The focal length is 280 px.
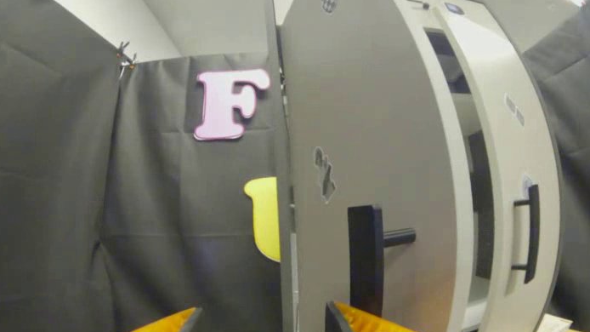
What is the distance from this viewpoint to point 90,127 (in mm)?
775

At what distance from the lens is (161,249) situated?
0.781 meters

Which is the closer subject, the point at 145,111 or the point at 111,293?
the point at 111,293

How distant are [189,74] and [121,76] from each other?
1.102 feet

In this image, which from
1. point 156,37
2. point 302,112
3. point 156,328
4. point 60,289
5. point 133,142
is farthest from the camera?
point 156,37

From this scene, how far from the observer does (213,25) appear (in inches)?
97.30

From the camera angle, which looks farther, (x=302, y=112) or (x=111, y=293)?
(x=111, y=293)

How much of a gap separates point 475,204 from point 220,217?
79.0 centimetres

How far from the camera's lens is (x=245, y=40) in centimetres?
279.5

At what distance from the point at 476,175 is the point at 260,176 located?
0.685 m

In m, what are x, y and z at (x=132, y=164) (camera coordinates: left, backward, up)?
(0.590, -0.863, 0.008)

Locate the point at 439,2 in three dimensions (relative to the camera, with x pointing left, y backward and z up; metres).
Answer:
(-0.334, -0.434, 0.405)

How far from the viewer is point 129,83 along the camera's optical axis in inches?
39.05

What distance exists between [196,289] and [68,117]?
79.2cm

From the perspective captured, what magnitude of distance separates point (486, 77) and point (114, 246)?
1067 millimetres

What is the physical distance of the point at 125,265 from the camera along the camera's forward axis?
73.3 cm

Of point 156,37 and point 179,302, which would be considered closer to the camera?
point 179,302

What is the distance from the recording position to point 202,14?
2.271 meters

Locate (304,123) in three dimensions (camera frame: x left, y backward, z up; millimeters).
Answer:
(-13, -338, 61)

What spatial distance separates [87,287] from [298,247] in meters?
0.759

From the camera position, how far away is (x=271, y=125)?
0.995 meters

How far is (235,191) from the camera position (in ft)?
2.905

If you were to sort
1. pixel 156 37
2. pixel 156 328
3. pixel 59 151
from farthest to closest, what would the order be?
pixel 156 37 > pixel 59 151 > pixel 156 328
